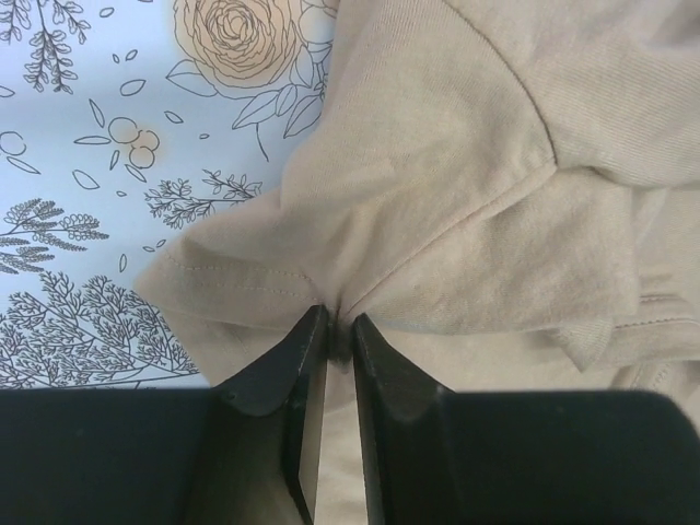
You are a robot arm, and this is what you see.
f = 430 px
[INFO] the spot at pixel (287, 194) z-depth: 129 millimetres
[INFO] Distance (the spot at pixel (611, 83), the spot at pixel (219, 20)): 113 millimetres
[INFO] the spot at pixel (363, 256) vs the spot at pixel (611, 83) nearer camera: the spot at pixel (611, 83)
